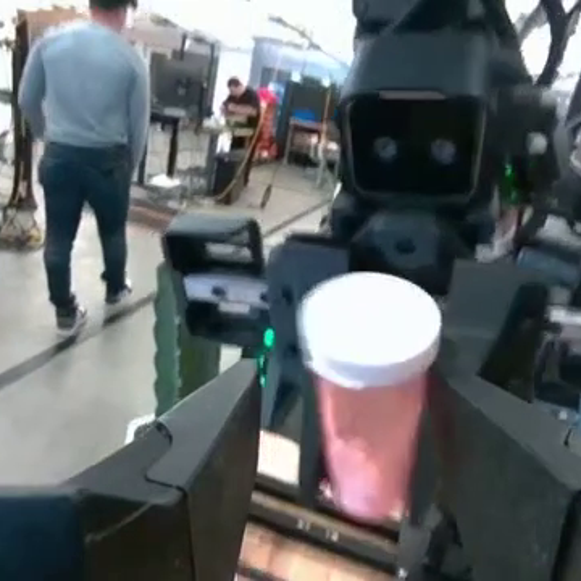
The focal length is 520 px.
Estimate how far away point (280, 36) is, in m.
5.387
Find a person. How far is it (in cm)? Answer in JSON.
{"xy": [94, 147], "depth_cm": 241.1}
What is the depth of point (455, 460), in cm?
8.9
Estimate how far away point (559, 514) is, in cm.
6.1
